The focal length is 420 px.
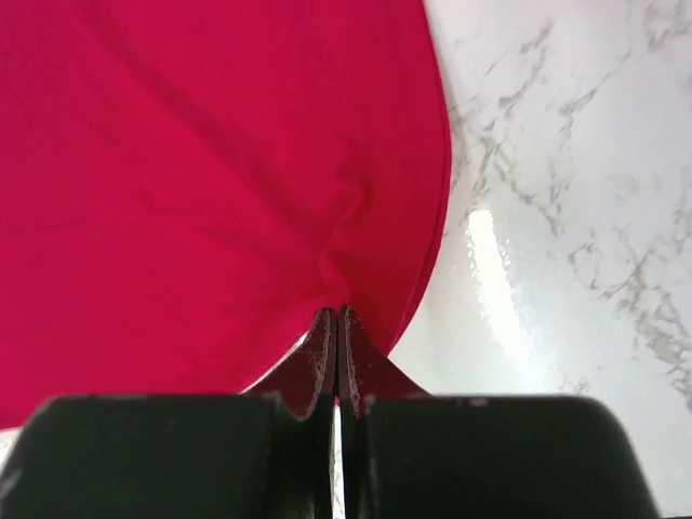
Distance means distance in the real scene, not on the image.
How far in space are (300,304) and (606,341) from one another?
149mm

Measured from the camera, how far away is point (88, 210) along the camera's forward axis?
9.46 inches

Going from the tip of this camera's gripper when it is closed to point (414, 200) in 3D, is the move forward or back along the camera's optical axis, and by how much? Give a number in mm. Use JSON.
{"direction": "forward", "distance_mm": 50}

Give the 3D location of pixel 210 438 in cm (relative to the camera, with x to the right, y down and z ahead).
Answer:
(-1.0, 1.4, 3.2)

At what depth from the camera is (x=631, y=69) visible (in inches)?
7.06

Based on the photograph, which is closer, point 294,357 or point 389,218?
point 294,357

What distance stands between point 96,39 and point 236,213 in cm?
12.1

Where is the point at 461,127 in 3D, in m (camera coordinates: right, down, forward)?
(0.055, -0.062, 0.197)

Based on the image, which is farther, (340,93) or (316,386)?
(340,93)

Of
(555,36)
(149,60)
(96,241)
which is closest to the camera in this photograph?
(555,36)

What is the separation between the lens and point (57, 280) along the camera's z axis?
0.250 metres

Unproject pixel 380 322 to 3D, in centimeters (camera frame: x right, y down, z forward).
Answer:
(1.7, 3.0, 20.2)

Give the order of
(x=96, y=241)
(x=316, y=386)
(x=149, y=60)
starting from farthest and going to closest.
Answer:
(x=96, y=241) > (x=149, y=60) > (x=316, y=386)

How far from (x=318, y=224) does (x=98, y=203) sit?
0.429 feet

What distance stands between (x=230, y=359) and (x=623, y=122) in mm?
225

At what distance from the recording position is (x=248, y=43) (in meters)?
0.208

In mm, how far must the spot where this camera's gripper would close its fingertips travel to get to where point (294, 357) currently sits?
51

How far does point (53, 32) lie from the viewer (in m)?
0.229

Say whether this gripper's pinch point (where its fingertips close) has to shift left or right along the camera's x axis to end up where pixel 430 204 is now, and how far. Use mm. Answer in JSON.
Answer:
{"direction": "right", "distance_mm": 43}

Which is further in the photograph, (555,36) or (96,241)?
(96,241)

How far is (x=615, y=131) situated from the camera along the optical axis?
0.184 m

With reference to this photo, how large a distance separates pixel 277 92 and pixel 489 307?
14.9cm

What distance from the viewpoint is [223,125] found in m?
0.216

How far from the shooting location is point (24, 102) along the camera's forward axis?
239 mm

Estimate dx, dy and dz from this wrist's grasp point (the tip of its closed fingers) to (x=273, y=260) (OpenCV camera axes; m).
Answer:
(-0.035, -0.021, 0.071)

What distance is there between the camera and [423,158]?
0.646 ft

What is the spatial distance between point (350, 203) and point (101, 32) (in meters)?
0.164
